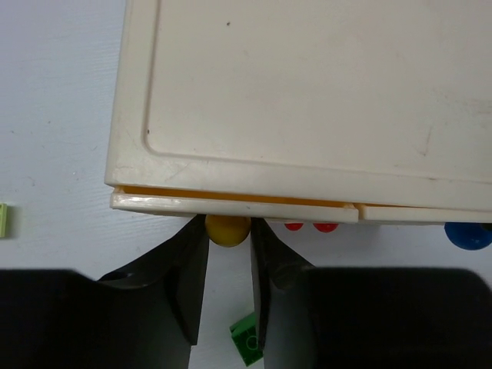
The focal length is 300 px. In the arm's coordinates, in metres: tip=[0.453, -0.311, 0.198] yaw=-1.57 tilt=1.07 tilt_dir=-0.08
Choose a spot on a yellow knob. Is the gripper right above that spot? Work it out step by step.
Yellow knob: pixel (227, 231)
Going straight down, the gripper lands at: (229, 221)
Gap right in the image ≈ -0.003 m
Gap up in the image ≈ -0.006 m
Image right, in the arm's axes = (cos(yaw), sin(yaw)) = (cos(-1.57), sin(-1.57)) = (0.001, -1.000)
Image up, in the arm's axes = (-sin(yaw), cos(yaw)) = (1.000, 0.001)
Move = gap right * image right + gap up * image up = -0.003 * (0.001, -1.000) + (-0.006) * (1.000, 0.001) = (-0.006, 0.003) m
New position = tip + move = (0.453, -0.311) + (-0.006, 0.003) = (0.447, -0.308) m
Length of the move = sqrt((-0.006)^2 + 0.003^2) = 0.007 m
Lined up (within 0.02 m)? 0.007 < 0.02, so yes
